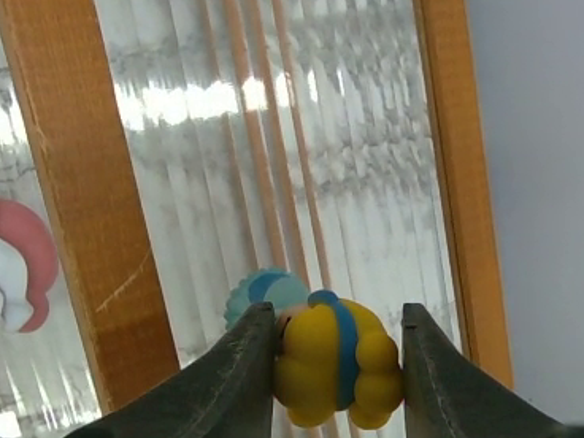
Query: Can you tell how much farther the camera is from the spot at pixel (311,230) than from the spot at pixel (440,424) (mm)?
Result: The spot at pixel (311,230) is 289 mm farther back.
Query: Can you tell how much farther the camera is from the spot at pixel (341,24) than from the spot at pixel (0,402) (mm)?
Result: The spot at pixel (341,24) is 84 mm farther back.
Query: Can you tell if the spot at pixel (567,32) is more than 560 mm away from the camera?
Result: no
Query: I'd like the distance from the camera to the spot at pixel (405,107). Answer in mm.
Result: That's 401 mm.
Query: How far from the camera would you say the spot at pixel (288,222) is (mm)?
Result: 356 mm or so.
